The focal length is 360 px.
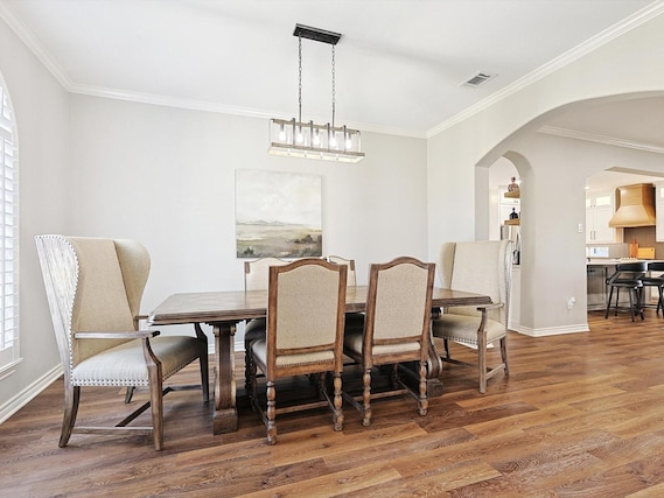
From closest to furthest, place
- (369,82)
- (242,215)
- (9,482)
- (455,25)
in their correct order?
1. (9,482)
2. (455,25)
3. (369,82)
4. (242,215)

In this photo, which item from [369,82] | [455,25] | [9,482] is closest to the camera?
[9,482]

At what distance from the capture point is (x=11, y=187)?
2.50 meters

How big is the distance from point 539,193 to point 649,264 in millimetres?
3024

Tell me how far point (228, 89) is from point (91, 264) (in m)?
2.20

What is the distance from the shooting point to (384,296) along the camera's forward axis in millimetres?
2259

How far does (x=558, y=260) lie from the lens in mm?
4636

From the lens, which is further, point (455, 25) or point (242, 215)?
point (242, 215)

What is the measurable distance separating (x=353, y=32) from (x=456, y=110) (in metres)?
1.95

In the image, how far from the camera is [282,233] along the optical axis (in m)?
4.23

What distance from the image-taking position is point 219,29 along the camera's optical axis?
8.74 ft

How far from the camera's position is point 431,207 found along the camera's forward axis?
4866 mm

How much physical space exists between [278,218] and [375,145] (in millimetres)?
1594

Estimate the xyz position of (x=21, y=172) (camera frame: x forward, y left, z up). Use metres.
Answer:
(2.67, 2.24, 0.56)

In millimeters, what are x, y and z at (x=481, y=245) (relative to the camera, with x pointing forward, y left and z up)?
(3466, -1438, 35)

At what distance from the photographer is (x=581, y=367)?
3.28m

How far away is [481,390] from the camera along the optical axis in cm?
275

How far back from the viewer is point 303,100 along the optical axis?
3.89m

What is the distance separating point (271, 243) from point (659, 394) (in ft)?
12.1

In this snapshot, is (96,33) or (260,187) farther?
(260,187)

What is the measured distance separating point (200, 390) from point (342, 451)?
139cm

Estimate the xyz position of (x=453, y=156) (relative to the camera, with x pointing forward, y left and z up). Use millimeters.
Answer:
(4468, -1505, 1141)

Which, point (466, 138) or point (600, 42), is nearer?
point (600, 42)
